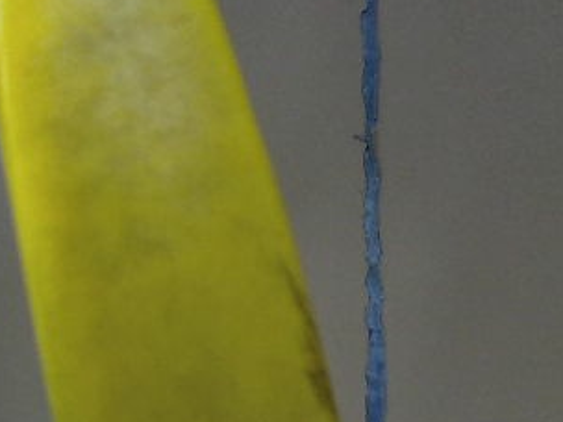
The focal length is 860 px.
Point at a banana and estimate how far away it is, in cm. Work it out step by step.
Location: (195, 419)
Edge pixels: (30, 305), (293, 243)
Apparent span = sqrt((293 - 30)^2 + (305 - 243)^2) = 270 px
Physical span: about 4.2 cm
Depth = focal length * physical span / apparent span = 860 * 4.2 / 270 = 13.4 cm
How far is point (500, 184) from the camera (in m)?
0.383
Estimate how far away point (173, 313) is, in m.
0.124
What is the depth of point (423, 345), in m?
0.399
